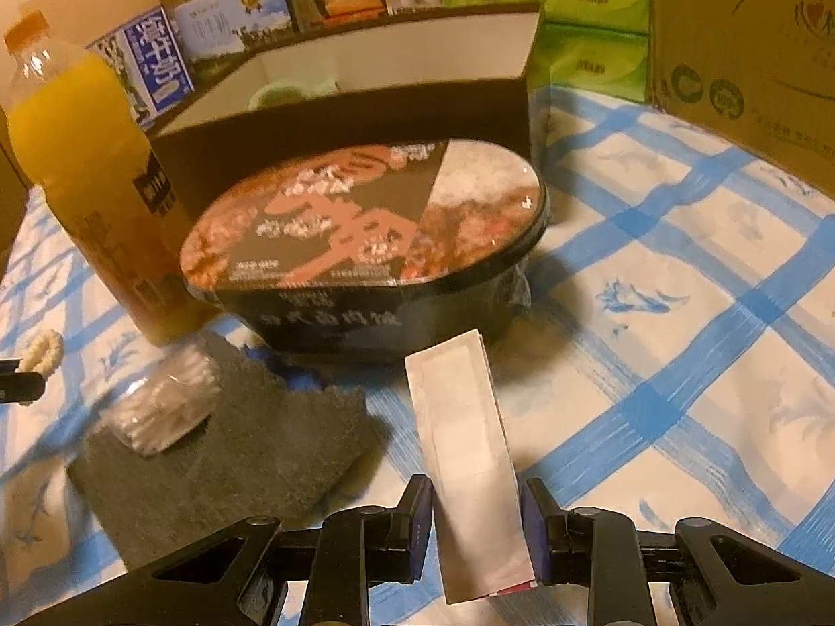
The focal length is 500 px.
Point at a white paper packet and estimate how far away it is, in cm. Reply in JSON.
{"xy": [465, 442], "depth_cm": 15.5}
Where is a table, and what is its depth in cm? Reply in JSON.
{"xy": [780, 335], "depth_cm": 26.3}
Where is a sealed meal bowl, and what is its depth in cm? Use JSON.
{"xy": [371, 254], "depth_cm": 22.0}
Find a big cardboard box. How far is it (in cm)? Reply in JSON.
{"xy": [834, 60], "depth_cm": 25.6}
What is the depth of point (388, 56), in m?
0.468
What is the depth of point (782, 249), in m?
0.306
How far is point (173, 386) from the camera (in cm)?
25.4
